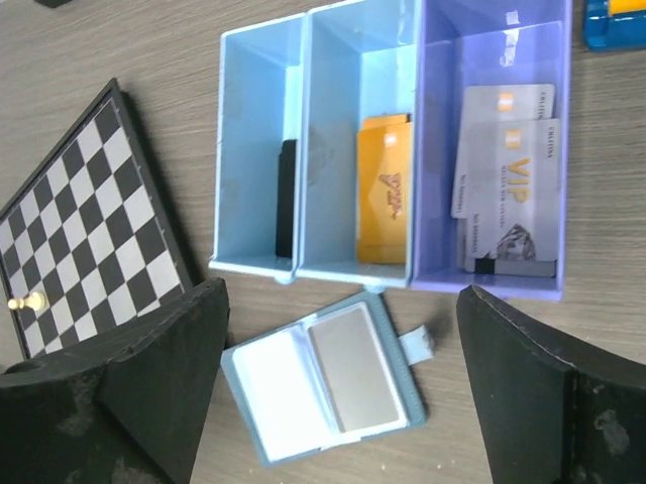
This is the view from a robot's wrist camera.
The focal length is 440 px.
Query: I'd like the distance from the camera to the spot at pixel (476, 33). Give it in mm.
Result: Depth: 278 mm.
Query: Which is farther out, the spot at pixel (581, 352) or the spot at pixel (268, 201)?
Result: The spot at pixel (268, 201), it's more distant.
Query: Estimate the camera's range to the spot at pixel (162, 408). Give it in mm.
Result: I'd estimate 100 mm.
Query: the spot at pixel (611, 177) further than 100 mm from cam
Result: Yes
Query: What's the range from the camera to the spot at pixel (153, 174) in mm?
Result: About 458 mm.
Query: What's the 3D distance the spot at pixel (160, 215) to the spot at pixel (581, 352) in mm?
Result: The distance is about 399 mm.
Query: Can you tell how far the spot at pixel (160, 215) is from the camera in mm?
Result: Depth: 423 mm.
